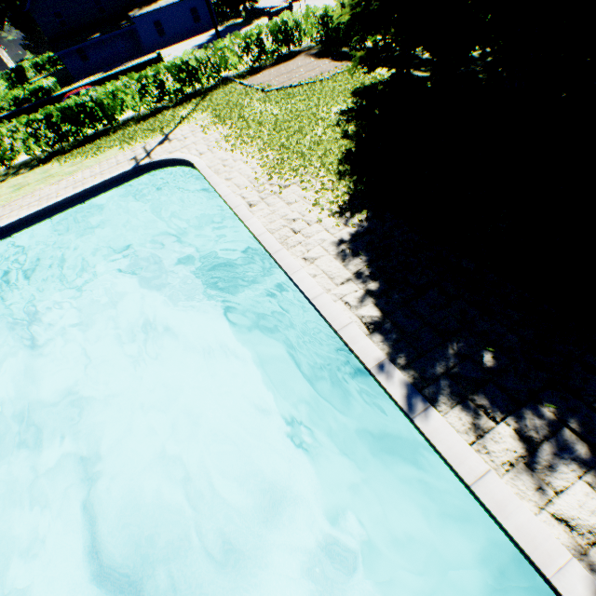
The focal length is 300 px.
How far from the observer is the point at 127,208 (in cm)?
1278

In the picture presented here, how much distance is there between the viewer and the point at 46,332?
1112 cm

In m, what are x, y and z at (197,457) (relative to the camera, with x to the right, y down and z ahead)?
(-2.17, 3.47, 6.47)

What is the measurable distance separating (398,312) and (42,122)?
67.5 ft

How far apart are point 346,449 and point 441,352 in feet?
9.59

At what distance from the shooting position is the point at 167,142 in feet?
43.4

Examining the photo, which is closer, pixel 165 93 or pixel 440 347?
pixel 440 347

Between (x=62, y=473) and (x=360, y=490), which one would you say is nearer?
(x=360, y=490)

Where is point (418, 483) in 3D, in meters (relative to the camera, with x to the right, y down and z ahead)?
(2.09, 3.23, 5.18)

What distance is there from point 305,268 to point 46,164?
1727 cm

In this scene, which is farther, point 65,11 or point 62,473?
point 65,11

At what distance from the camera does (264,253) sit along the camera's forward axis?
765 centimetres

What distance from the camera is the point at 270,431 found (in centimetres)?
646

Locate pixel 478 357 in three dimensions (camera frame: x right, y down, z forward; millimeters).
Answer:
(2464, 808, 4074)

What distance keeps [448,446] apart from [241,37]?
22381 millimetres

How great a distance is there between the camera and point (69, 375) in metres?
9.23

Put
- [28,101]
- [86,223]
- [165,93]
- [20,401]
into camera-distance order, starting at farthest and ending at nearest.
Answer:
1. [28,101]
2. [165,93]
3. [86,223]
4. [20,401]

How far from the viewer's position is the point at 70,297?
488 inches

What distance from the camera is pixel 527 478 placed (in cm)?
315

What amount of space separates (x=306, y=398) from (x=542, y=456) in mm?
4334

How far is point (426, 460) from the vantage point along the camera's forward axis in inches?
172

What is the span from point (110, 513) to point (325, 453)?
4634 mm

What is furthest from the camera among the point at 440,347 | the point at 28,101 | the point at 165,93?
the point at 28,101
